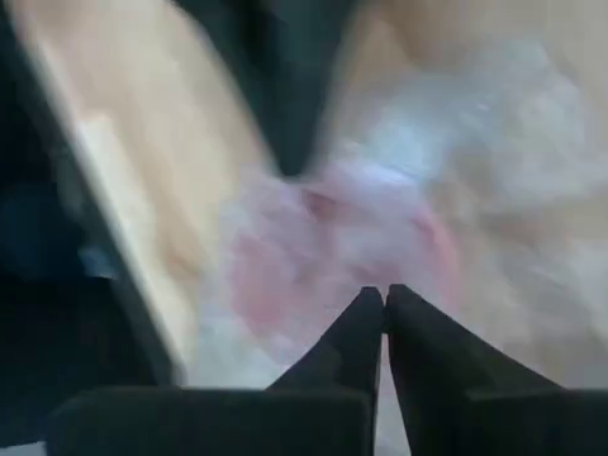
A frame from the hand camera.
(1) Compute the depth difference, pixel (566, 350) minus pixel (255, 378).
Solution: -0.06 metres.
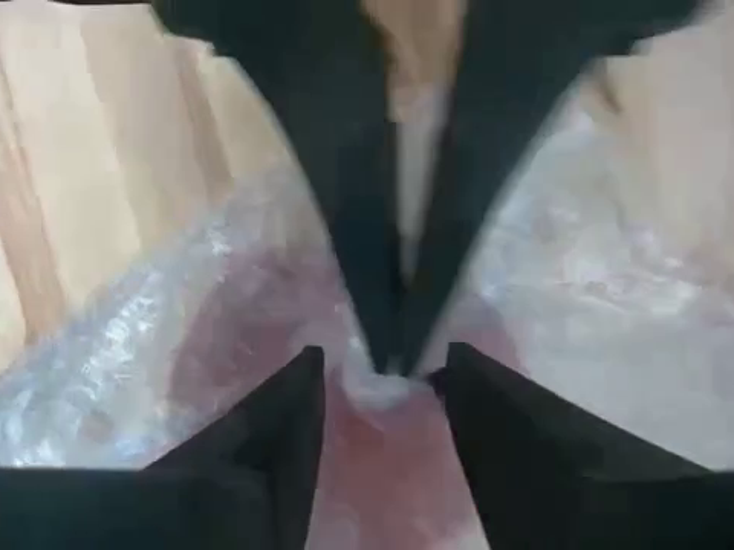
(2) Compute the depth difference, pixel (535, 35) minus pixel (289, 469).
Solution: 0.02 metres.
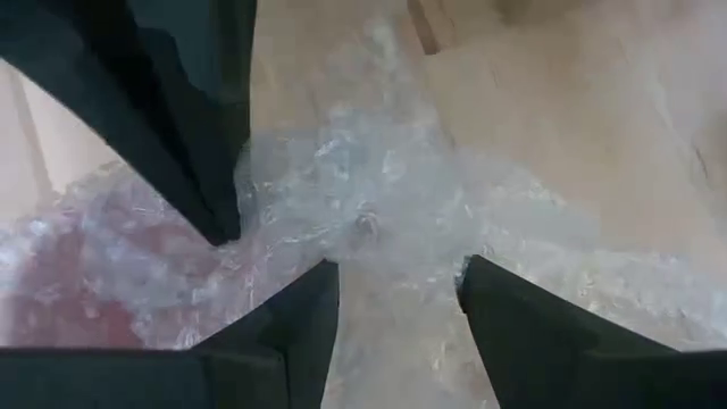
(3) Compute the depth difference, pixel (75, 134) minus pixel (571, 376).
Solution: 0.15 metres.
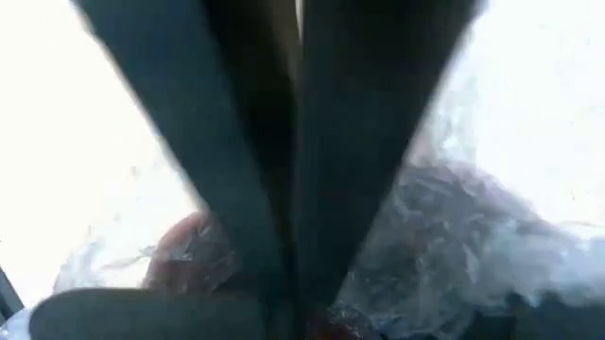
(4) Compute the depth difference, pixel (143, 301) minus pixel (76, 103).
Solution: -0.11 metres.
